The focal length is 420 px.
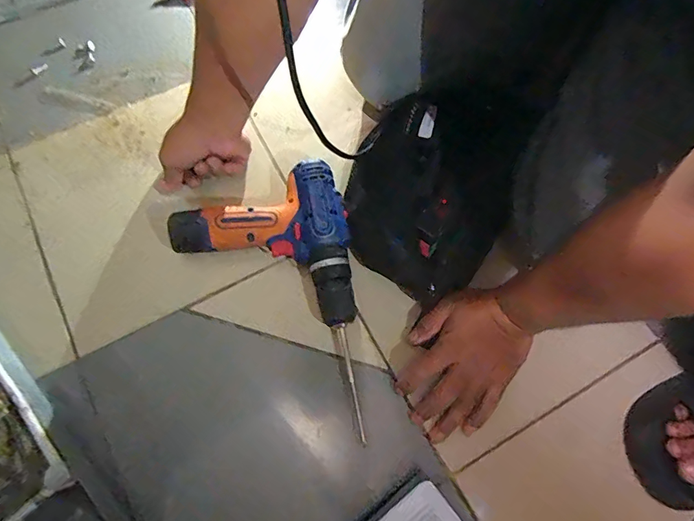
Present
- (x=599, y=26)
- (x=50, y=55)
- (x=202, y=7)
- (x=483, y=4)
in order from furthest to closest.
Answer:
(x=50, y=55)
(x=483, y=4)
(x=599, y=26)
(x=202, y=7)

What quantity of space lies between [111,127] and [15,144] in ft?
0.393

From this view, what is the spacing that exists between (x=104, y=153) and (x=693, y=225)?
0.615m

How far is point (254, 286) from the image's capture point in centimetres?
50.3

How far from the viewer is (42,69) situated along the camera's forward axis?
0.587 meters

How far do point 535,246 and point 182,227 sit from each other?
1.261 ft

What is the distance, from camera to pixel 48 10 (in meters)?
0.619

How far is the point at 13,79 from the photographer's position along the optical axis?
0.580 metres

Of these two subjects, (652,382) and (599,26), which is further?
(652,382)

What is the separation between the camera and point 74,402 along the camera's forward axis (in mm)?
443

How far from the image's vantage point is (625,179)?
1.260 ft

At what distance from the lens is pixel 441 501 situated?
40.7 centimetres

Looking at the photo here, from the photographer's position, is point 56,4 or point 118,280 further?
point 56,4

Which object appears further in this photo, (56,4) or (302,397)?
(56,4)

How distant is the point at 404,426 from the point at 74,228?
0.452m

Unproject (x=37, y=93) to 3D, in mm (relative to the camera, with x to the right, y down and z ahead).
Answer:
(-428, -230, 577)

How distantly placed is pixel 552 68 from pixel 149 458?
0.582 meters

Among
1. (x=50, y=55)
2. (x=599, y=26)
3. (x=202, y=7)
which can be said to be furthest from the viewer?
(x=50, y=55)

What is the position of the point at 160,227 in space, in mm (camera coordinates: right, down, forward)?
(-232, -40, 521)

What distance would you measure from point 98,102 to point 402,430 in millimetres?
577

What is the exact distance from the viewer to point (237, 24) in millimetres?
340

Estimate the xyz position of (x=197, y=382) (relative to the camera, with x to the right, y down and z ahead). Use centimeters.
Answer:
(-16.8, 13.7, 47.0)

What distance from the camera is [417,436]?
1.487 ft
